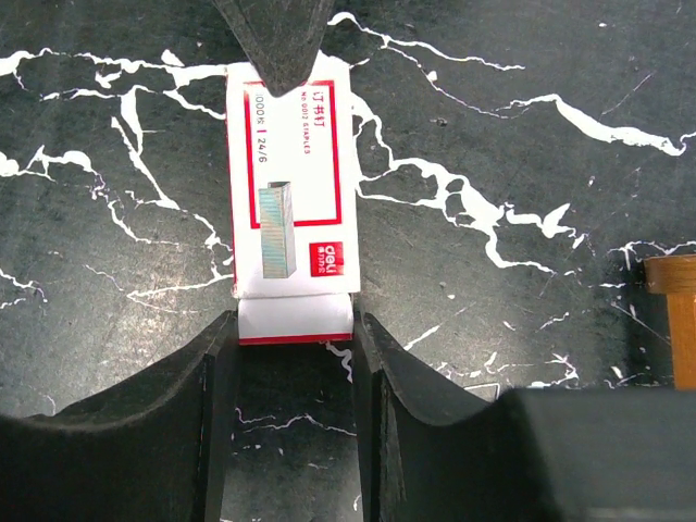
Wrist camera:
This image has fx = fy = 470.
Relative to the camera, pixel <392, 389> sits at a depth of 3.3 inches.
Along the camera's viewing axis, pixel <129, 166> is 5.9 inches out.
The 3D distance between pixel <425, 303> and pixel <129, 166> comes to 4.2 inches.
